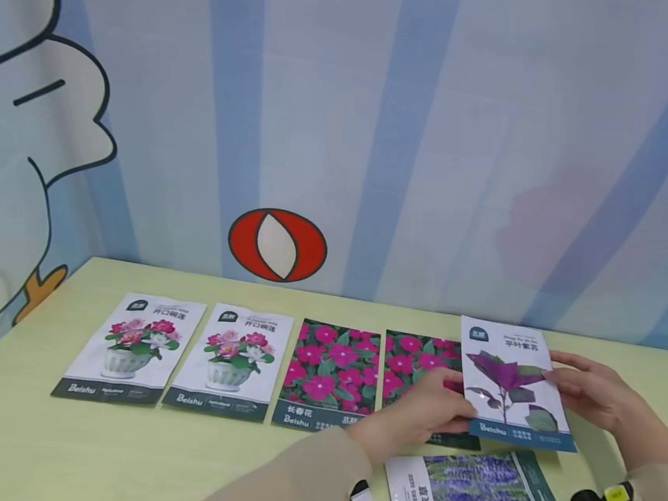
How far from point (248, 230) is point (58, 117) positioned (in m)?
0.268

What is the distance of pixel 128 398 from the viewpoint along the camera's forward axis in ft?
1.451

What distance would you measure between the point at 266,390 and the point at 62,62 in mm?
472

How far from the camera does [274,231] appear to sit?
56.5 centimetres

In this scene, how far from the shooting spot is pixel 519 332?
53.1 cm

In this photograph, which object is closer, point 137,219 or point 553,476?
point 553,476

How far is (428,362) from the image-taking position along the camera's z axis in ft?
1.755

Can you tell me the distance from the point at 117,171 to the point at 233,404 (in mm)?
364

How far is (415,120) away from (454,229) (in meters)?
0.169

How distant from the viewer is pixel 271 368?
0.494 m

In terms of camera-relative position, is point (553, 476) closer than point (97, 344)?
Yes

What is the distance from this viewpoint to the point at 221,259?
1.981 feet

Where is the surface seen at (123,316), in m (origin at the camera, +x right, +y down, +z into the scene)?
(-0.272, 0.094, 0.530)

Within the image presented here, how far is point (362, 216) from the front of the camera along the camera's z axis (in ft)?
1.754

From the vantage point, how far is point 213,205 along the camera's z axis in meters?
0.549

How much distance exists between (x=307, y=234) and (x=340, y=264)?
0.072 m

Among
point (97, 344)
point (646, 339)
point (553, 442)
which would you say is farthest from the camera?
point (646, 339)

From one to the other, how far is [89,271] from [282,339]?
306 millimetres

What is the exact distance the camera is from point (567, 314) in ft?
1.972

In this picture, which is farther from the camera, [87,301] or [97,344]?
[87,301]

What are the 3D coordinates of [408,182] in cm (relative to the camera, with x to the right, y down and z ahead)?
(9.3, -9.4, 49.2)

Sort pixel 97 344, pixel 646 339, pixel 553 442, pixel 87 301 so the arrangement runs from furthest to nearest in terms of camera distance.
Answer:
pixel 646 339 > pixel 87 301 > pixel 97 344 > pixel 553 442

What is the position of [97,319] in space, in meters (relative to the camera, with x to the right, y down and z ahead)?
(-0.302, 0.097, 0.527)
